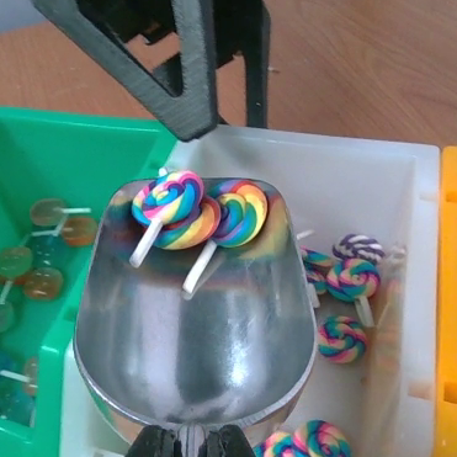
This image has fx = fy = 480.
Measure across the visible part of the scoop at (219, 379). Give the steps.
Physical size ≈ 4.7 cm
Endpoints: (86, 384), (306, 377)
Size in pixels = √((306 - 86)² + (384 - 377)²) = 220 px
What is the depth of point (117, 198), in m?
0.157
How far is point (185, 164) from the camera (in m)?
0.228
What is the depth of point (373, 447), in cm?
17.9
